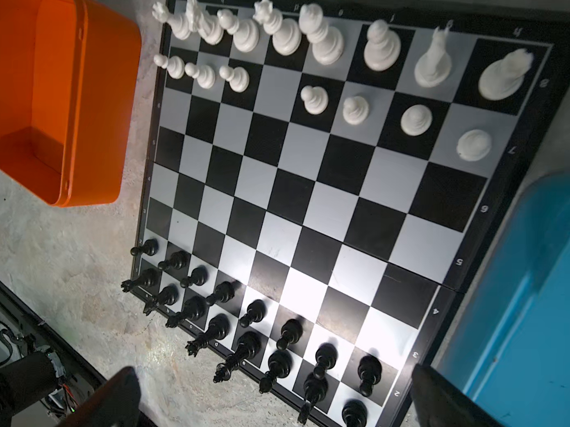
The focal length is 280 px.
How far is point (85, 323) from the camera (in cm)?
38.8
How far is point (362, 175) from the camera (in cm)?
18.3
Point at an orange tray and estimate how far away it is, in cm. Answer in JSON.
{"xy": [56, 47], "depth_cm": 32.9}
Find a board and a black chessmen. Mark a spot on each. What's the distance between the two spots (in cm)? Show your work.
Board: at (343, 220), depth ≈ 19.3 cm
Black chessmen: at (247, 349), depth ≈ 23.0 cm
Difference across the image ≈ 12.2 cm
Depth difference = 23.0 - 19.3 = 3.7 cm
Total distance = sqrt(difference across the image^2 + depth difference^2) = sqrt(12.2^2 + 3.7^2) = 12.7 cm
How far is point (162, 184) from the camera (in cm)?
26.4
